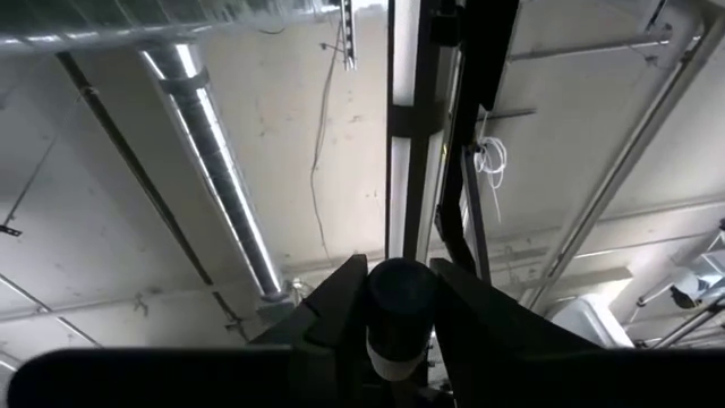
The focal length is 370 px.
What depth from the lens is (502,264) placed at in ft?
9.042

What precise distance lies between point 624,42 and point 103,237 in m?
2.875

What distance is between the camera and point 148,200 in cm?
192.6

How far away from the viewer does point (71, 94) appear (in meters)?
1.513

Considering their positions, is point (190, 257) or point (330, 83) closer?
point (330, 83)

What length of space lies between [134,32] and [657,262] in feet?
12.811

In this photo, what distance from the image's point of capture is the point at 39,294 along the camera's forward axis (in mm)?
2289

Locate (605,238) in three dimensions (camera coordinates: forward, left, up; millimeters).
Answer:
(2763, -1819, -236)

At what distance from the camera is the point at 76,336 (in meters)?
2.595

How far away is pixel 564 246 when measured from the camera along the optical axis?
2.665 m

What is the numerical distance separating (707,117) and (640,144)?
0.477m

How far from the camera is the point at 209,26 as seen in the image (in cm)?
115.4

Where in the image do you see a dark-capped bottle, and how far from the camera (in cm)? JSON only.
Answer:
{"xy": [399, 312], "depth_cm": 8.8}

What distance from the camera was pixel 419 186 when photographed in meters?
1.282

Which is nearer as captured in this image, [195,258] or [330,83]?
[330,83]

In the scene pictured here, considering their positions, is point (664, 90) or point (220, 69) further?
point (664, 90)

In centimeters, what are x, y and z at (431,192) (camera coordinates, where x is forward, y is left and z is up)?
(131.8, -23.4, 5.5)

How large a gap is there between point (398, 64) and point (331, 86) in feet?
2.321
